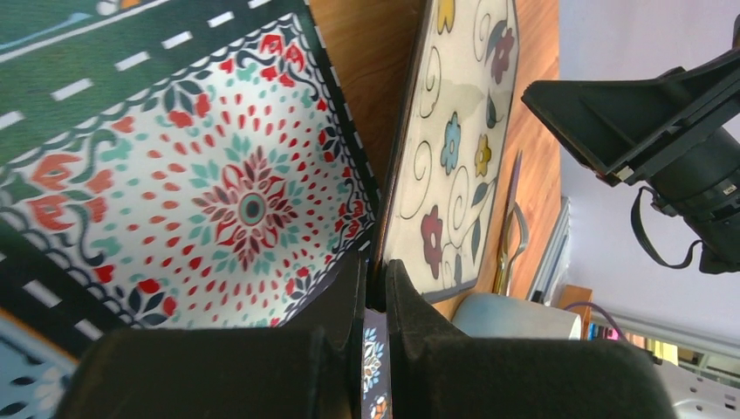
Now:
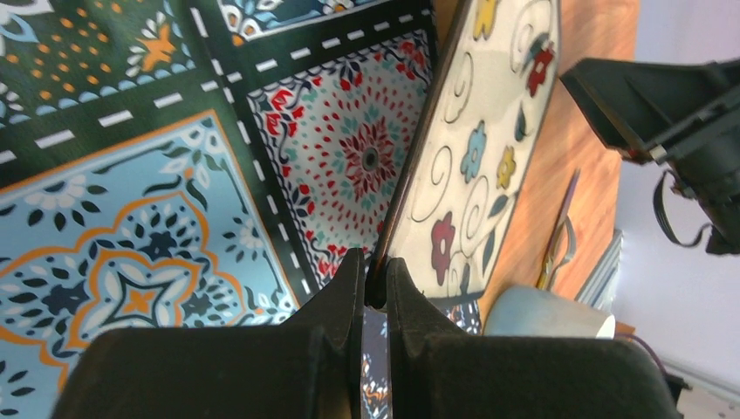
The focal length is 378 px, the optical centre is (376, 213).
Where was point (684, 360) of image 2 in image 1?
[636, 311]
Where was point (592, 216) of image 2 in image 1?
[539, 194]
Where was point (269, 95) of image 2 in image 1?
[24, 164]
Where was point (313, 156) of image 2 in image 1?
[149, 234]
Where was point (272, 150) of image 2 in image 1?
[61, 247]
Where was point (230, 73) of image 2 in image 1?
out of view
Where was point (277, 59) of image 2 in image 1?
[25, 102]
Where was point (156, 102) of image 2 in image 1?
out of view
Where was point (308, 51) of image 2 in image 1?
[92, 78]
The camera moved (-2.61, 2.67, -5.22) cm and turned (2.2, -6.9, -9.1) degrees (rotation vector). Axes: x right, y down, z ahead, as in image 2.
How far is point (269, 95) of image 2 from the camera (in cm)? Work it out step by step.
Same point in image 1: (24, 164)
Lens distortion: small
Corrected for the turn = (24, 164) rotated by (-2.2, 6.9, 9.1) degrees = (112, 136)
Parallax in x = 112 - 269 = -157 px
Pixels from centre = 112 - 376 = -264 px
Depth = (focal length * move right - pixels from centre * move ahead) / parallax = (378 * (-2.61) - (-264) * (-5.22)) / (-157) = (-986.58 - 1378.08) / (-157) = -2364.66 / (-157) = 15.1 cm
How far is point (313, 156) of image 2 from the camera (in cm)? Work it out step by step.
Same point in image 1: (149, 234)
Lens distortion: small
Corrected for the turn = (149, 234) rotated by (-2.2, 6.9, 9.1) degrees = (205, 216)
Parallax in x = 205 - 313 = -108 px
Pixels from centre = 205 - 376 = -171 px
Depth = (focal length * move right - pixels from centre * move ahead) / parallax = (378 * (-2.61) - (-171) * (-5.22)) / (-108) = (-986.58 - 892.62) / (-108) = -1879.2 / (-108) = 17.4 cm
